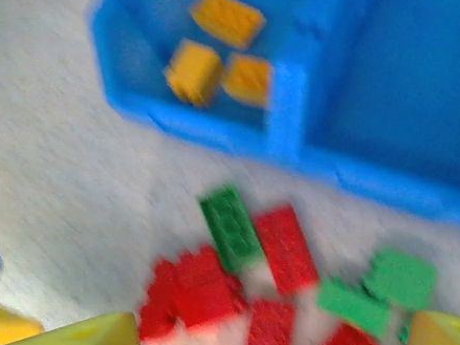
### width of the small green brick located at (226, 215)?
around 3.2 centimetres

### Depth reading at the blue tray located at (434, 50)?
around 35.3 centimetres

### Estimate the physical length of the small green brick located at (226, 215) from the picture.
around 6.6 centimetres

